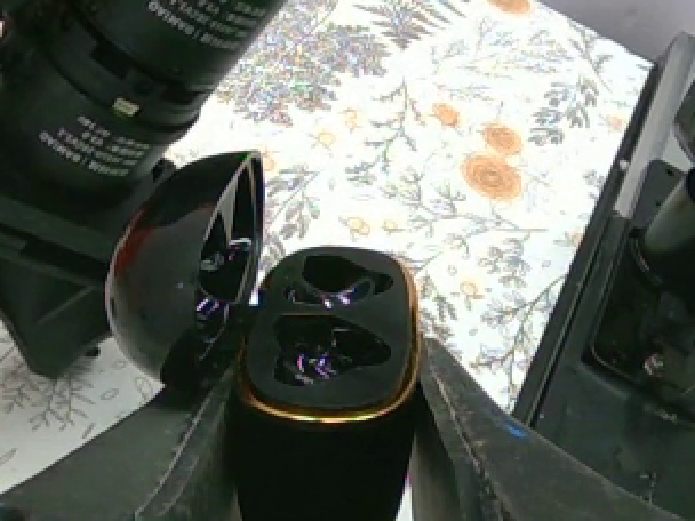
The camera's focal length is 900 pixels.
the point at (147, 60) camera distance (inches): 9.8
the point at (408, 289) depth estimate (inches): 5.2
camera range to the point at (629, 261) (inches): 20.5
nearer of the point at (501, 106) and the point at (602, 355): point at (602, 355)
nearer item, the point at (238, 503) vs the point at (122, 451): point at (122, 451)
